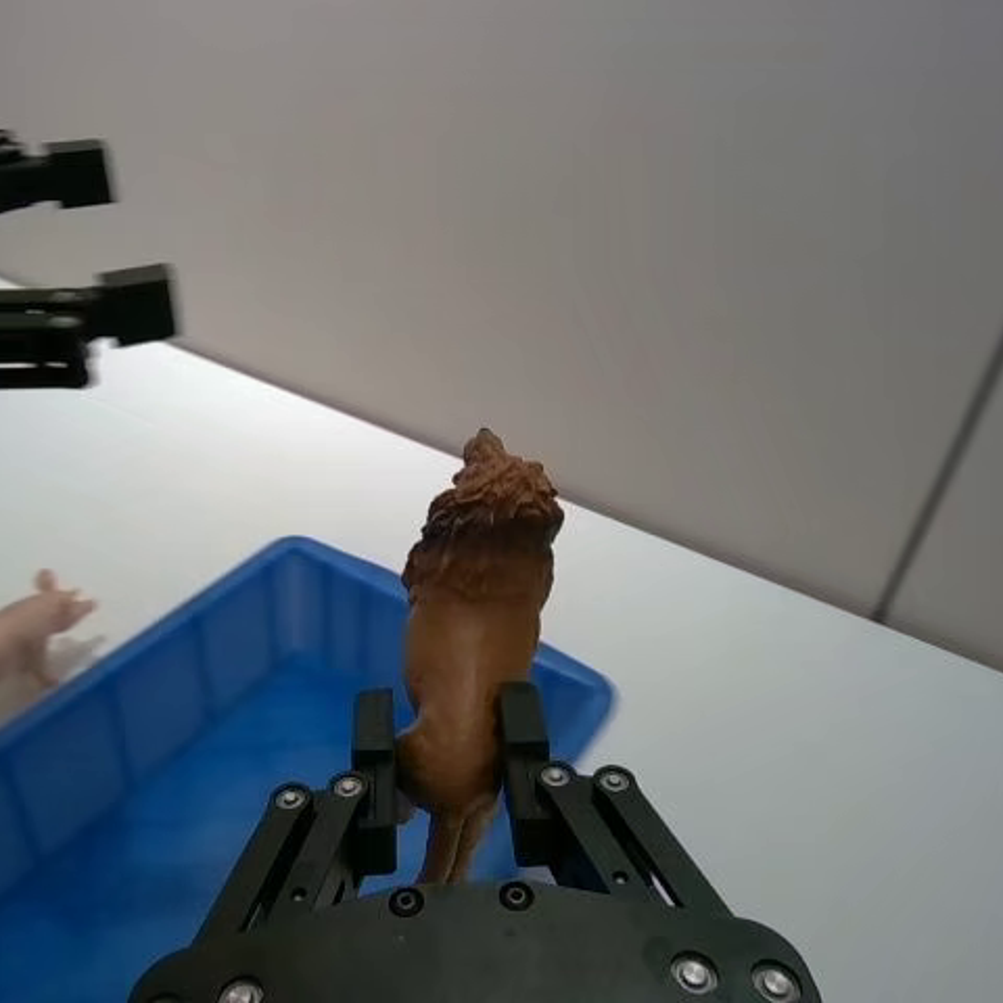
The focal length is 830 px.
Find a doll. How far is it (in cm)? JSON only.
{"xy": [477, 604], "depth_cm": 17.0}
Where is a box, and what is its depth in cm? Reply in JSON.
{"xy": [132, 711], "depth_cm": 33.6}
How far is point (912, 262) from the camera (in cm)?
40.4
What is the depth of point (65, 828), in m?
0.325
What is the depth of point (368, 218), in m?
0.580
